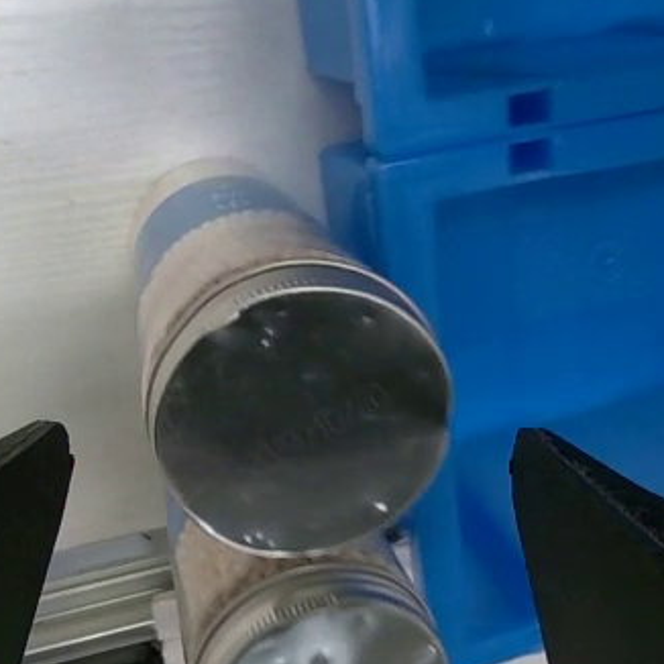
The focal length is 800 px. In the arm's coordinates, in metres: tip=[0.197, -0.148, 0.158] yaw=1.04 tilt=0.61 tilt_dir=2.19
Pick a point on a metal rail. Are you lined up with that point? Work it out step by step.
Metal rail: at (96, 571)
Spot straight below the gripper: (285, 443)
Offset right in the image: about -0.044 m
Offset up in the image: about -0.125 m
Image right, in the arm's axes = (cos(yaw), sin(yaw)) = (cos(1.04), sin(1.04)) = (0.506, 0.862)
Image up, in the arm's axes = (-sin(yaw), cos(yaw)) = (-0.862, 0.506)
Move = offset right * image right + offset up * image up = -0.044 * (0.506, 0.862) + (-0.125) * (-0.862, 0.506) = (0.085, -0.101) m
New position = tip + move = (0.197, -0.148) + (0.085, -0.101) = (0.282, -0.249) m
Distance to move = sqrt(0.085^2 + (-0.101)^2) = 0.132 m
Lined up (within 0.02 m)? 0.132 >= 0.02, so no
